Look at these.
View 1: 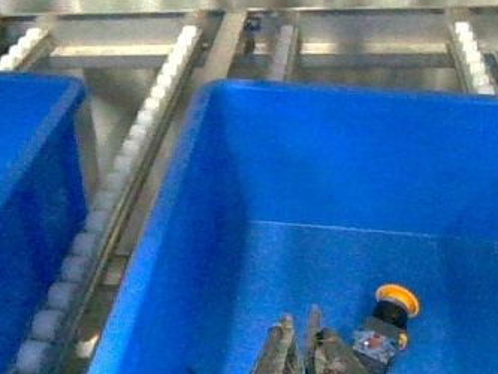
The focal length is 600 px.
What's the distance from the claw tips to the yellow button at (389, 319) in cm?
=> 44.3
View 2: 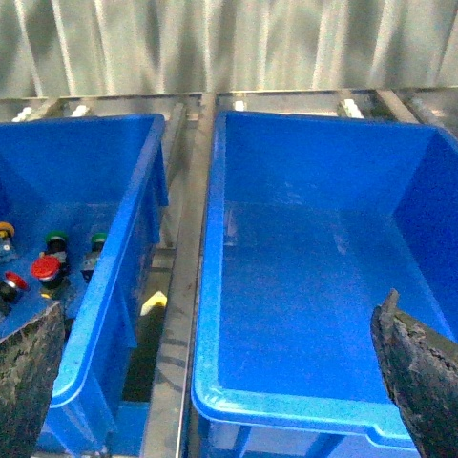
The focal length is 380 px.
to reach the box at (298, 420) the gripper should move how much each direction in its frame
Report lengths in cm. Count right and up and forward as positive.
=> 6.6, -15.7, 7.6
